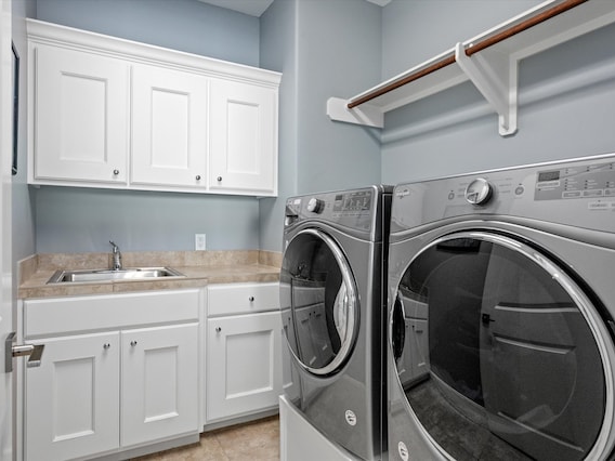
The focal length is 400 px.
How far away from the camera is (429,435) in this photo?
1084 millimetres

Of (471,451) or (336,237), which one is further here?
(336,237)

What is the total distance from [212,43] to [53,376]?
7.39 ft

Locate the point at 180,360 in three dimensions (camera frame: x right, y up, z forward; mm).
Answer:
(-656, -672, 2027)

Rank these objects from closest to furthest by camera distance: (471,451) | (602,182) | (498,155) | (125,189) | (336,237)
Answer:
(602,182)
(471,451)
(336,237)
(498,155)
(125,189)

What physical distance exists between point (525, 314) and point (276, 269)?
1.74 m

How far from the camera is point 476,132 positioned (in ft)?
6.93

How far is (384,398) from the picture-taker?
1.31 meters

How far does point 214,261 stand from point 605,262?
2.36 m

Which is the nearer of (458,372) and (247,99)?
(458,372)

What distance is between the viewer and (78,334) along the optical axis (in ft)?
5.91

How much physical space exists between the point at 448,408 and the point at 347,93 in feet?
7.01

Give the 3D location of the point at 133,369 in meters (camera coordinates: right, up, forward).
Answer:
(-0.85, -0.68, 1.92)

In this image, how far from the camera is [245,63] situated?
2.88 metres

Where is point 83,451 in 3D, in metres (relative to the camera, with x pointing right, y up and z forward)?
(-1.03, -1.02, 1.81)

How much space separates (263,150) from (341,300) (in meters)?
1.49

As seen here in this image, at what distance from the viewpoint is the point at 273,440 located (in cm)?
214

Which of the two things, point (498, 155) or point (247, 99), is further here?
point (247, 99)

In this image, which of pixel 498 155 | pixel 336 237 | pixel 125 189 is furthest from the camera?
pixel 125 189

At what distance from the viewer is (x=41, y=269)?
7.44 ft

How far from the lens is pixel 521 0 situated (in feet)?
6.19

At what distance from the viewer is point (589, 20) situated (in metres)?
1.60

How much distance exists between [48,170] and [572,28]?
99.6 inches
